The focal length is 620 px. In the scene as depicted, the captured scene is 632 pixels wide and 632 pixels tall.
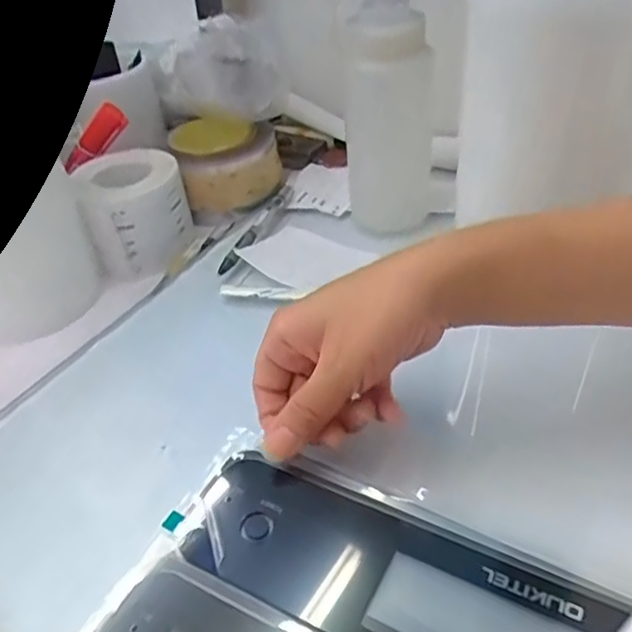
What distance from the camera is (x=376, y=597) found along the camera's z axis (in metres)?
0.270

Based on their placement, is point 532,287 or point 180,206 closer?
point 532,287

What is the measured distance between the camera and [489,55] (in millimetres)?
407

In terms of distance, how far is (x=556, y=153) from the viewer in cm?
46.0

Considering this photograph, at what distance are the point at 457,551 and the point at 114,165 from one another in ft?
1.342

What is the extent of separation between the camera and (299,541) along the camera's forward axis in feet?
0.965

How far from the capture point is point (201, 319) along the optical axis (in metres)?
0.461

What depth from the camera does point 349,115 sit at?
502 millimetres

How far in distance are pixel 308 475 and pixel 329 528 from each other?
35 mm

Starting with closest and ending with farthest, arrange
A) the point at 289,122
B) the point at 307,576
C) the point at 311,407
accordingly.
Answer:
the point at 307,576 → the point at 311,407 → the point at 289,122

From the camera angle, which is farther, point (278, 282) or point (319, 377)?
point (278, 282)

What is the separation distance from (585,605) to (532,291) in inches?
5.73

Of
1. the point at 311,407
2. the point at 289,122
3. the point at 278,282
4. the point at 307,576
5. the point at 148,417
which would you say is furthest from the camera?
the point at 289,122

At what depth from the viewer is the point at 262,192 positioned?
22.55 inches

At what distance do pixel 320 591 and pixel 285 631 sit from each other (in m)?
0.022

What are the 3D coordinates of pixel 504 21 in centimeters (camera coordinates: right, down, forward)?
(11.5, -18.0, 37.6)

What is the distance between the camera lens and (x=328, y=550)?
288 mm

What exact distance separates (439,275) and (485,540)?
0.415ft

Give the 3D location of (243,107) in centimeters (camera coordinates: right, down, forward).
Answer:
(-6.7, -19.2, 56.7)

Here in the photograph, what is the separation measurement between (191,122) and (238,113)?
6.3cm

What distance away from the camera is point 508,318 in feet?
1.073

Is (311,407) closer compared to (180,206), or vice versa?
(311,407)

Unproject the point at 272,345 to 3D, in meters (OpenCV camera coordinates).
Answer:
(-0.023, 0.016, 0.327)
